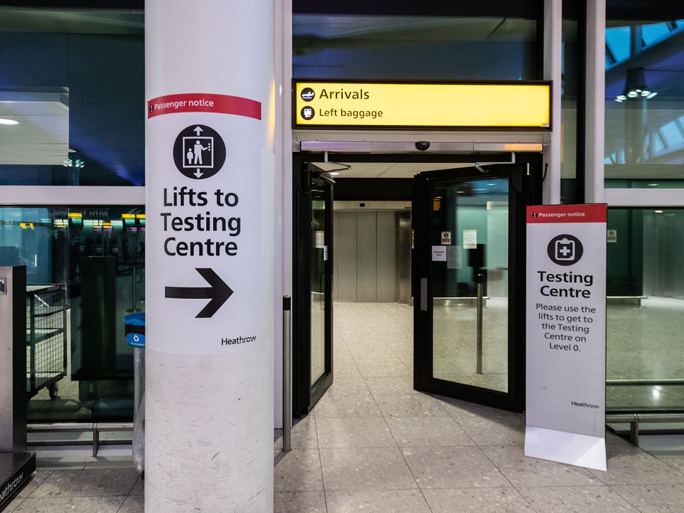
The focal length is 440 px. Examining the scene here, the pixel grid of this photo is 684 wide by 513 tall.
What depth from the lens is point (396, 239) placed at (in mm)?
9902

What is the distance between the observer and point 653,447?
315 centimetres

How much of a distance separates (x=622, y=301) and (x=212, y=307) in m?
3.85

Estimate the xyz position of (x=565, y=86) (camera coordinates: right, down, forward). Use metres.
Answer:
(1.91, -1.45, 3.75)

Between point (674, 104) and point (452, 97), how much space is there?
2.03 m

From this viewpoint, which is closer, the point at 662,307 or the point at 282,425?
the point at 282,425

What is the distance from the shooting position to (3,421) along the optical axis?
107 inches

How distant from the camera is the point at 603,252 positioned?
9.65 ft

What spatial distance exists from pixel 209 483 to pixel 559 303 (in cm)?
251

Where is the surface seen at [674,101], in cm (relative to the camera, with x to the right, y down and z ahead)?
(287, -134, 381)

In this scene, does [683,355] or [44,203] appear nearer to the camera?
[44,203]

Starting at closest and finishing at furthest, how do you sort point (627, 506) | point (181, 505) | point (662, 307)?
point (181, 505)
point (627, 506)
point (662, 307)

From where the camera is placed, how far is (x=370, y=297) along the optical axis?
9.92m

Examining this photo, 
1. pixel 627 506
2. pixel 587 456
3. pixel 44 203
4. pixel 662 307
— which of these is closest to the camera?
pixel 627 506

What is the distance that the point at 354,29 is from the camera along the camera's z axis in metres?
3.77

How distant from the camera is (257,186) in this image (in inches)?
68.5

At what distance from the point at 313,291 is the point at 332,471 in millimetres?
1762

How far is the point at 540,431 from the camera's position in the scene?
3.04 m

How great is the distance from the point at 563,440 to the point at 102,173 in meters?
3.93

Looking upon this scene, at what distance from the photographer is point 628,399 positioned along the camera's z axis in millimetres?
3957

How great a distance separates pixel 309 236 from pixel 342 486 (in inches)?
80.7

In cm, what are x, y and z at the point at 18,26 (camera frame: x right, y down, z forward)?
(-263, -187, 350)
